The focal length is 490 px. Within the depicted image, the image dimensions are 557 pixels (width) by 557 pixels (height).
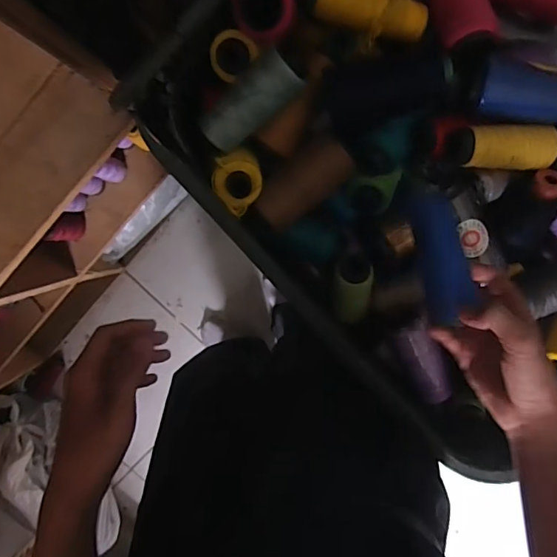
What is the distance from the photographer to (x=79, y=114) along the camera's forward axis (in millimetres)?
601

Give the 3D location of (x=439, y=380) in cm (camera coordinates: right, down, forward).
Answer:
(17.9, 11.3, 53.4)

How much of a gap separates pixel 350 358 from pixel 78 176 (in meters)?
0.406

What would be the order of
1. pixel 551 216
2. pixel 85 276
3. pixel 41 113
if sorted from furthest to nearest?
pixel 85 276 → pixel 41 113 → pixel 551 216

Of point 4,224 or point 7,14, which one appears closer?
point 7,14

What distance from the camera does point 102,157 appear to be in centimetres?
61.2

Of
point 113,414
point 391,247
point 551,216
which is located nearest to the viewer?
point 113,414

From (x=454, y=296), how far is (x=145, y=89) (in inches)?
12.89

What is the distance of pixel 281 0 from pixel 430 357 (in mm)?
381

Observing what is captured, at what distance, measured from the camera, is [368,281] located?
51.7cm

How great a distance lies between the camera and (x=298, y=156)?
19.34 inches

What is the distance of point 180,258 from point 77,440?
3.179 ft

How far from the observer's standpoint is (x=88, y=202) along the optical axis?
0.917m

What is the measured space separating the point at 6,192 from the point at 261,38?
1.266 feet

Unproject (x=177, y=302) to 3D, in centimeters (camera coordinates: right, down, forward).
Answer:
(-26.8, 6.4, 132.1)

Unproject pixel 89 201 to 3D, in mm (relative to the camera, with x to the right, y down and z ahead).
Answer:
(-346, -142, 914)

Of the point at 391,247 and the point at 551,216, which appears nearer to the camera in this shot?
the point at 551,216

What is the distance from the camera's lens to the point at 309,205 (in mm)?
516

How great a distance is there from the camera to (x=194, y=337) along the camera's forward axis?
4.358 ft

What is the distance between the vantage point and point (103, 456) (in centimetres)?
34.8

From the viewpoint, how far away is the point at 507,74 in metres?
0.433

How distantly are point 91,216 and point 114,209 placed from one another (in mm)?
44

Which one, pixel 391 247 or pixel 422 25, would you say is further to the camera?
pixel 391 247
